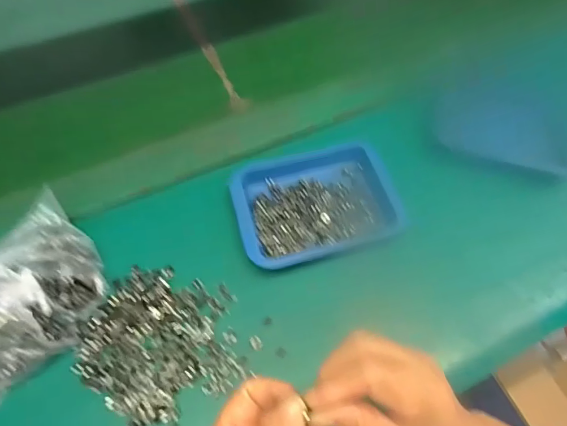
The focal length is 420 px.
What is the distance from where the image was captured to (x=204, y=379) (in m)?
0.349

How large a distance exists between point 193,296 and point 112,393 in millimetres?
95

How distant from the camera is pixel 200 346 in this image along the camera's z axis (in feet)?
1.182

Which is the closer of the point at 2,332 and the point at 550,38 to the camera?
the point at 2,332

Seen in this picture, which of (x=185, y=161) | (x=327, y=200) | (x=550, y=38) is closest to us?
(x=327, y=200)

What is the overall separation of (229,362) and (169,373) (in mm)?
48

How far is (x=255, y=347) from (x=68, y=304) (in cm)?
16.6

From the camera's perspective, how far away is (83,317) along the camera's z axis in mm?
378

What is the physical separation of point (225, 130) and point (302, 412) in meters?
0.350

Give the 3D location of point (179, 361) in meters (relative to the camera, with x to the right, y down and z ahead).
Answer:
(-0.084, 0.122, 0.355)

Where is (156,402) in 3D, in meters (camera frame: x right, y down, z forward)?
(-0.098, 0.148, 0.339)

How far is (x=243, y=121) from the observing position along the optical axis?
51.4 centimetres

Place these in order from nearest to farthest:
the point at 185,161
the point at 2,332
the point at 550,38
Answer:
1. the point at 2,332
2. the point at 185,161
3. the point at 550,38

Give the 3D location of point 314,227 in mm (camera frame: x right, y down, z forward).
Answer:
(32, 14, 411)

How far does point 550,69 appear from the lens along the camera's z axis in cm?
63.3

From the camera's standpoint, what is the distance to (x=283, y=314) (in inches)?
14.77

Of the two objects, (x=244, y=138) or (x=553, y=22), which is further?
(x=553, y=22)

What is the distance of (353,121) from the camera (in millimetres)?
491

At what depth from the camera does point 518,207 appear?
460 millimetres

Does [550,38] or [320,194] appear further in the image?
[550,38]

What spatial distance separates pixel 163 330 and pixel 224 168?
7.00 inches

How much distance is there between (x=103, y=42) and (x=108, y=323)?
1.526ft

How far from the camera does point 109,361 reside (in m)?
0.357
